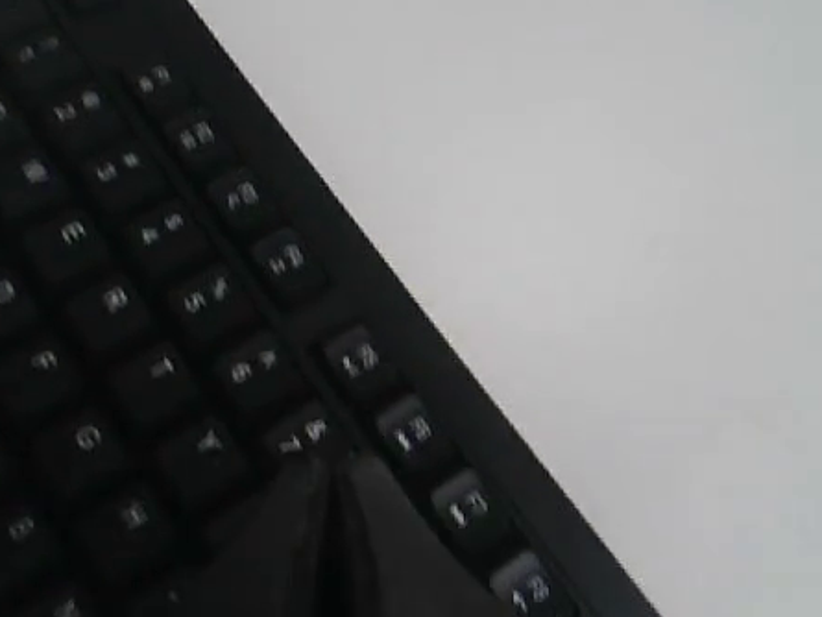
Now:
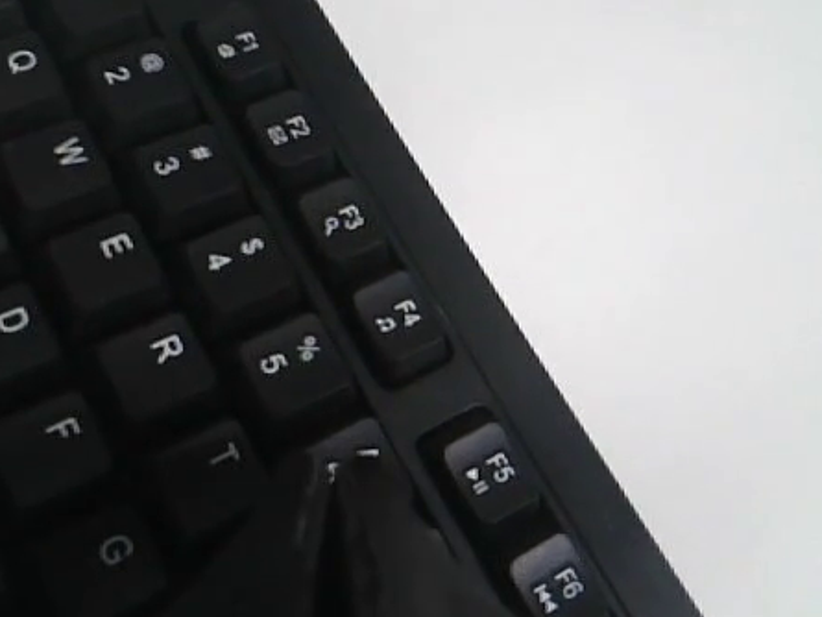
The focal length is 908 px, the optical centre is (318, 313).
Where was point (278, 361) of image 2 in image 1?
[197, 303]
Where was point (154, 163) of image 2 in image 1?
[96, 172]
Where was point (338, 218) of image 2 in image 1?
[238, 197]
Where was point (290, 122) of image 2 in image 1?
[197, 131]
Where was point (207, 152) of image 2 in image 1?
[136, 160]
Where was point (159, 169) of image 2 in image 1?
[101, 176]
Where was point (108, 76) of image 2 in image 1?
[58, 113]
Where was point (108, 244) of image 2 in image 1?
[66, 234]
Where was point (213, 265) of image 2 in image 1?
[145, 240]
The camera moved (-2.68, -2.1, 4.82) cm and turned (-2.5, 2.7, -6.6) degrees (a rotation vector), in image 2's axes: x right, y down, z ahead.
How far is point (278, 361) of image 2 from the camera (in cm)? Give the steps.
Same point in image 1: (197, 303)
Lens distortion: small
With the camera's turn undone = (197, 303) rotated by (2.5, -2.7, 6.6) degrees = (157, 247)
Parallax in x = 157 - 278 = -121 px
Pixels from centre = 157 - 318 = -161 px
Depth = (focal length * move right - pixels from centre * move ahead) / parallax = (908 * (-2.68) - (-161) * 4.82) / (-121) = (-2433.44 - (-776.02)) / (-121) = -1657.42 / (-121) = 13.7 cm
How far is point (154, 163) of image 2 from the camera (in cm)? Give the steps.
Same point in image 1: (96, 172)
Lens distortion: small
With the camera's turn undone = (96, 172) rotated by (2.5, -2.7, 6.6) degrees = (69, 101)
Parallax in x = 69 - 154 = -85 px
Pixels from centre = 69 - 318 = -249 px
Depth = (focal length * move right - pixels from centre * move ahead) / parallax = (908 * (-2.68) - (-249) * 4.82) / (-85) = (-2433.44 - (-1200.18)) / (-85) = -1233.26 / (-85) = 14.5 cm
